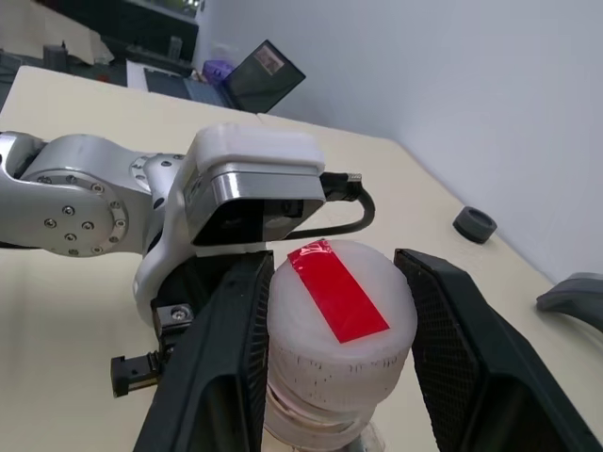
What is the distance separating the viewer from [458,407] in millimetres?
65

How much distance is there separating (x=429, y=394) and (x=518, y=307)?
51.3 cm

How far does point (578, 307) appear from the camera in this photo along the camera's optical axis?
48.4 cm

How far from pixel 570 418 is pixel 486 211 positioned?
0.732m

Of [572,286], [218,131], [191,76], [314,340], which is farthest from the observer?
[191,76]

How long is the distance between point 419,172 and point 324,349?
2.563ft

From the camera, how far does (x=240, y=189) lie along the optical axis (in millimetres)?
117

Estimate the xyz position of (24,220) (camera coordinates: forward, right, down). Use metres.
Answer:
(0.186, -0.140, -0.003)

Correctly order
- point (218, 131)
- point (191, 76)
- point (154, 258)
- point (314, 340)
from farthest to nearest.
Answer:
point (191, 76) → point (154, 258) → point (218, 131) → point (314, 340)

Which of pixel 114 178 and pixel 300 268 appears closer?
pixel 300 268

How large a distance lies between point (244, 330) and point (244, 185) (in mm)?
61

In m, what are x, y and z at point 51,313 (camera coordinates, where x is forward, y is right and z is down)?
(0.264, -0.178, 0.063)

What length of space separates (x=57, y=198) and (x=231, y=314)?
0.527ft

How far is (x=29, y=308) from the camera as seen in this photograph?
0.261 metres

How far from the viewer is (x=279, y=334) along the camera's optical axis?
0.269ft

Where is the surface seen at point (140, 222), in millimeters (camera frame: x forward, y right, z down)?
(206, -88, -2)

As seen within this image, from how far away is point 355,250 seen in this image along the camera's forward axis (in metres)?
0.093

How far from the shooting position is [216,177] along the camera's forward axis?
0.118 metres

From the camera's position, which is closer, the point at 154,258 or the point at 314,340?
the point at 314,340

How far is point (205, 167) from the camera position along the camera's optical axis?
0.121m

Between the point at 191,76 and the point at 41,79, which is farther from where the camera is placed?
the point at 191,76

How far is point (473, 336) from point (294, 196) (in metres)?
0.075

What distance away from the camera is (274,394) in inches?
3.90
